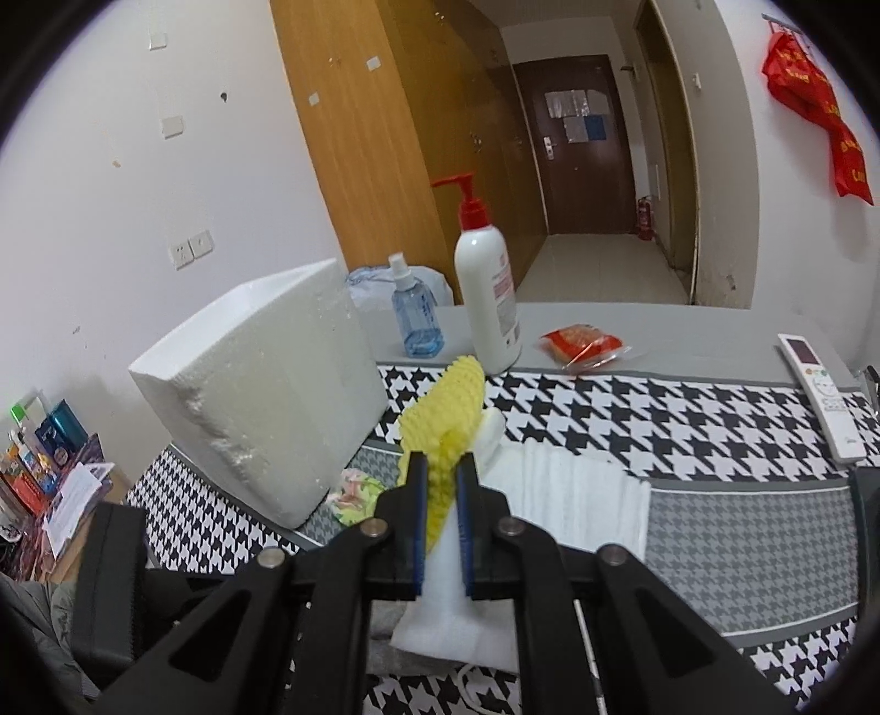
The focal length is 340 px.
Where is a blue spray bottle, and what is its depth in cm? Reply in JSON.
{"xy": [413, 303], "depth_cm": 37.9}
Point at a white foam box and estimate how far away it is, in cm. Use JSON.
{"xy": [267, 388], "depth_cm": 21.1}
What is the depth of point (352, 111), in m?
1.103
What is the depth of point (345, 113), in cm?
111.7
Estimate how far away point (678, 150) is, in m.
1.535
